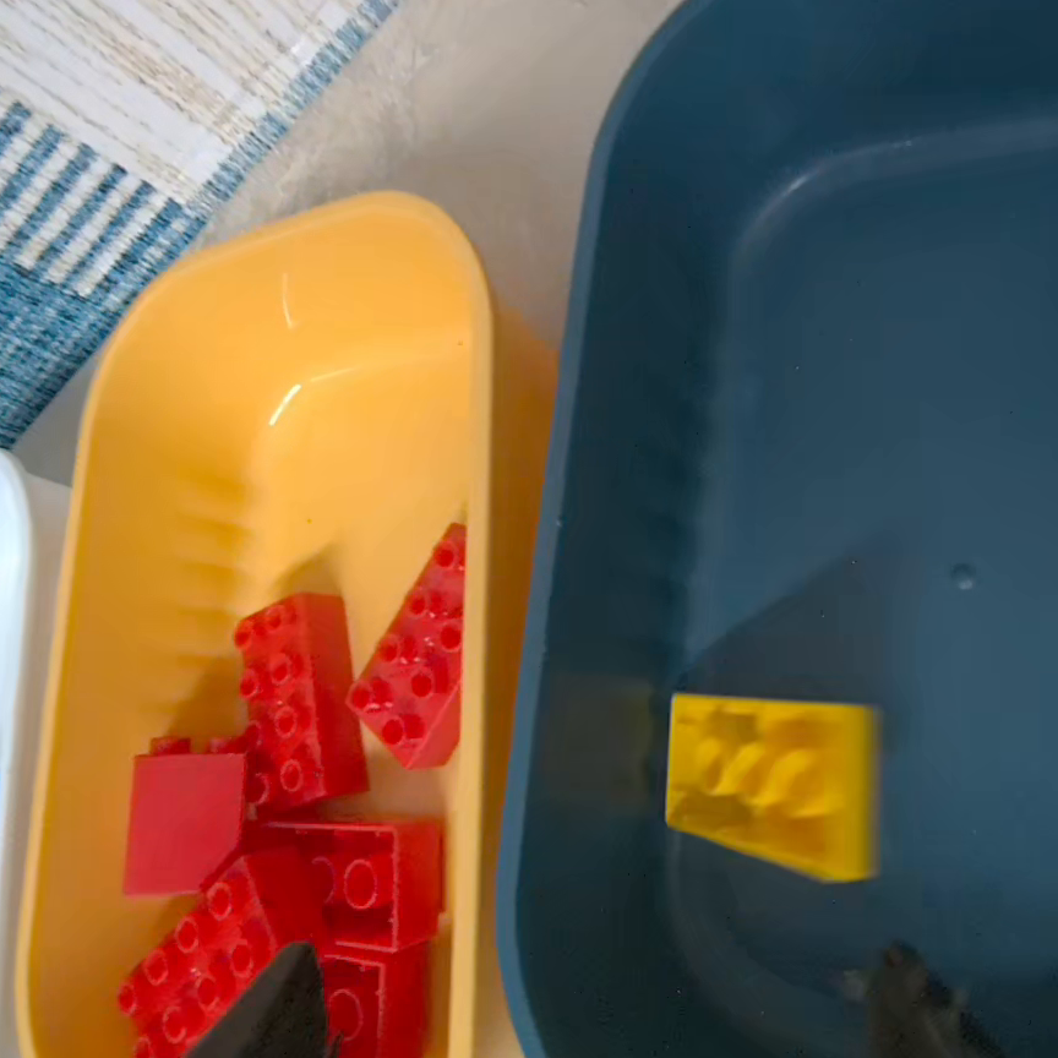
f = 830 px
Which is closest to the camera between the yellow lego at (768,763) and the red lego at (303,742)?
the yellow lego

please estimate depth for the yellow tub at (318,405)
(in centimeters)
31.0 cm

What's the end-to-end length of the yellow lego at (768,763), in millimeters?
46 mm

